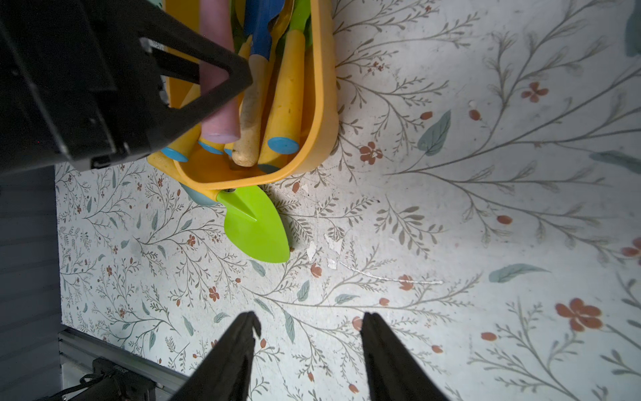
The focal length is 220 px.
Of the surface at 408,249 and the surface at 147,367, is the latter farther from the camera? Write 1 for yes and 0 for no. 1
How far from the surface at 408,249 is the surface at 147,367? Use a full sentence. Going straight from the surface at 147,367 to the surface at 408,249 covers 447 millimetres.
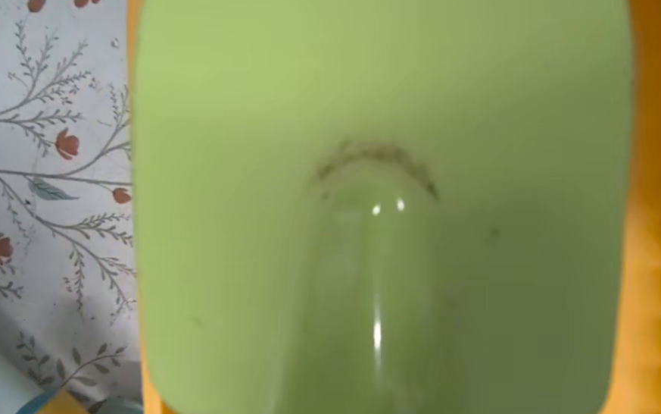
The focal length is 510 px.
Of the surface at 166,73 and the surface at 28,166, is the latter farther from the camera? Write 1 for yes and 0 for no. 1
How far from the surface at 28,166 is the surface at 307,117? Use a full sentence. Going straight from the surface at 307,117 to the surface at 28,166 covers 209 millimetres.
